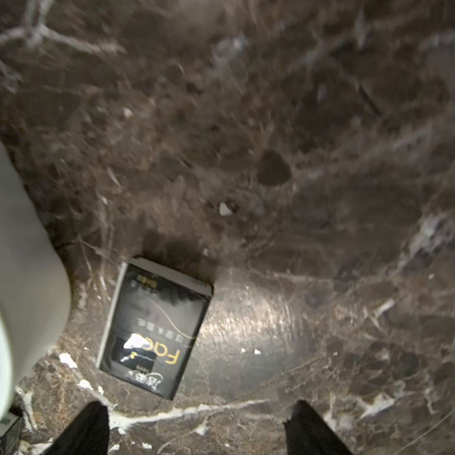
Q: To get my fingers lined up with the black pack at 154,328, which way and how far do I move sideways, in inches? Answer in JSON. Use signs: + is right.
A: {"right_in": -0.8}
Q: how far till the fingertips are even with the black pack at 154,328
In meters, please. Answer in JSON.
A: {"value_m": 0.051}
